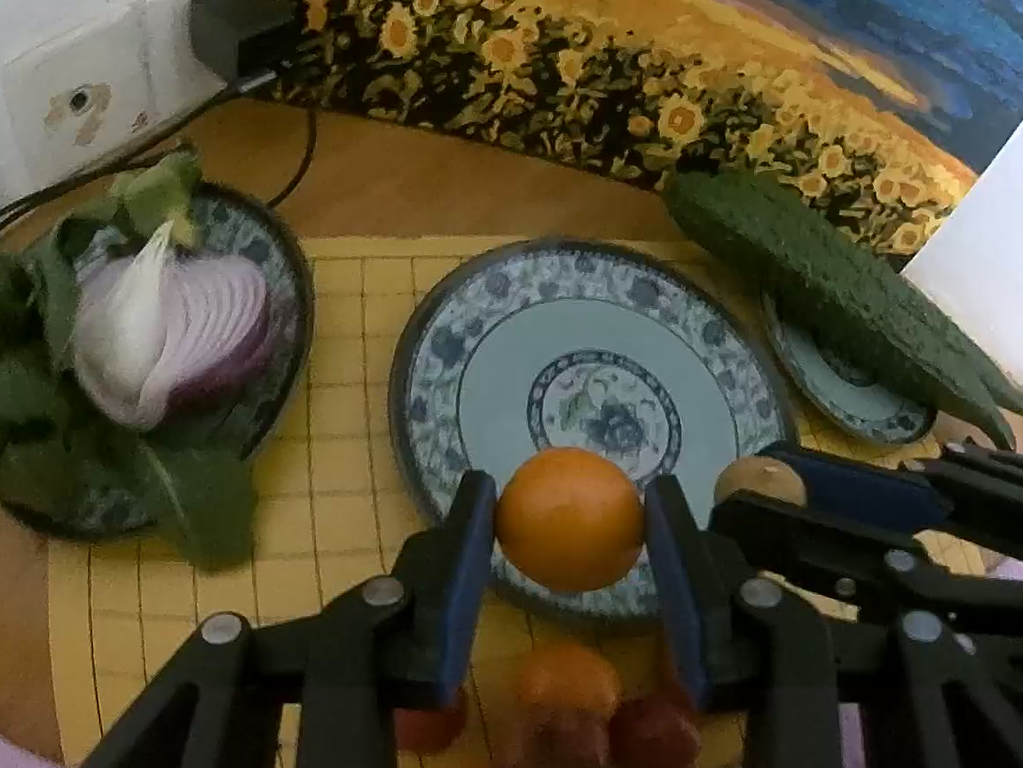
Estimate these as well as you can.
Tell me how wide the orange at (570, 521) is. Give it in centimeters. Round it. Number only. 3
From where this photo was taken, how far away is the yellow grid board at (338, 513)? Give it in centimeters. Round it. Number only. 18
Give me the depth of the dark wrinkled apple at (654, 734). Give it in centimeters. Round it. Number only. 14
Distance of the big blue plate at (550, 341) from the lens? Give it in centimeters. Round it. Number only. 24
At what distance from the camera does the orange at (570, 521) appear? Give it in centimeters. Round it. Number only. 11
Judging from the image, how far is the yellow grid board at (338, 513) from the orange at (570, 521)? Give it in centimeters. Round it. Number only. 11
